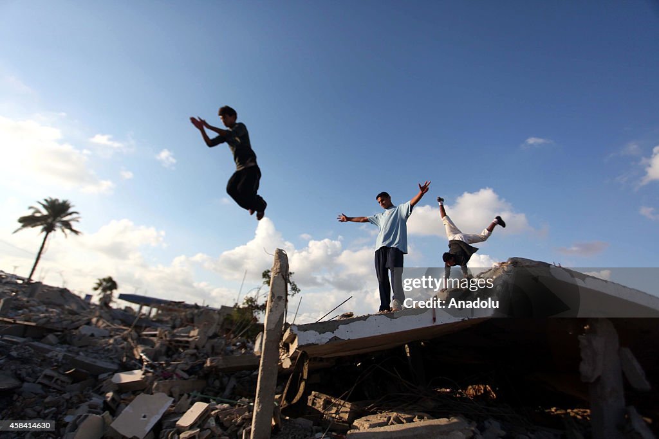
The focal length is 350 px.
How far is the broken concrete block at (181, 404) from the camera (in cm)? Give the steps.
Opposite edges: (188, 395), (175, 411)
Actual span: about 37.6 cm
Apparent span = sqrt((188 - 175)^2 + (411 - 395)^2) = 21 px
Depth = focal length * actual span / apparent span = 350 * 37.6 / 21 = 626.7 cm
